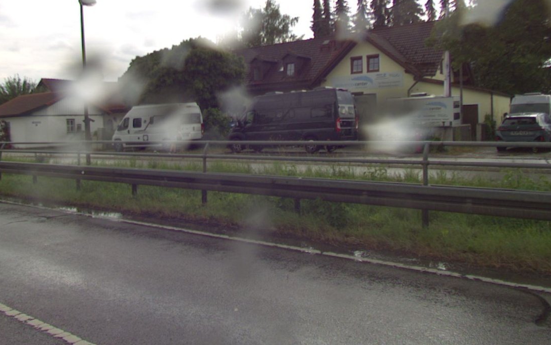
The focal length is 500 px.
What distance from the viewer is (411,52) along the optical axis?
34.6 m

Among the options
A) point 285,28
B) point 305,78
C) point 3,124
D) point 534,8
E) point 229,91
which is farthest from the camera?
point 285,28

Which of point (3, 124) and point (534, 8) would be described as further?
point (3, 124)

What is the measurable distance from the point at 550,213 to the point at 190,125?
22315 millimetres

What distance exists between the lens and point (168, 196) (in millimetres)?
9952

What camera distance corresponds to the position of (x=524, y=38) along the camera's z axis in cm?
1804

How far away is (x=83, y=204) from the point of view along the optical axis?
32.8 feet

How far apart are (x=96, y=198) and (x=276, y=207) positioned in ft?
13.2

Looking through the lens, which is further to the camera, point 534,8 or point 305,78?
point 305,78

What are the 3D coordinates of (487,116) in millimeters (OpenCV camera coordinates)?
(12145, -3197, 30874)

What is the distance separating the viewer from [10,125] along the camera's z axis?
3991 cm

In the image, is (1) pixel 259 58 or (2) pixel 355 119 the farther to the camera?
(1) pixel 259 58

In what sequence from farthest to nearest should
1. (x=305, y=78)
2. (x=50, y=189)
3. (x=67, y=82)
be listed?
(x=67, y=82) → (x=305, y=78) → (x=50, y=189)

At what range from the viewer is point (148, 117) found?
2722cm

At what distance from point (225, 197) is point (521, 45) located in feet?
55.2

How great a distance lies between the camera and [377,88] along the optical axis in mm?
34054

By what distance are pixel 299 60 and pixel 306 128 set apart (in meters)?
16.6

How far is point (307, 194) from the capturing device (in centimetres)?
770

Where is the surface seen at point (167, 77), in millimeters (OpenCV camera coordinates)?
(-6580, -5593, 29703)

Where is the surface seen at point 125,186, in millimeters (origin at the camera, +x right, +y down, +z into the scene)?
(-3652, 350, 11981)

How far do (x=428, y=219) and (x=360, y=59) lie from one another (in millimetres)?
27942

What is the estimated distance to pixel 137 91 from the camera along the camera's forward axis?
3145 centimetres

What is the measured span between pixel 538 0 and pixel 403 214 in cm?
1209
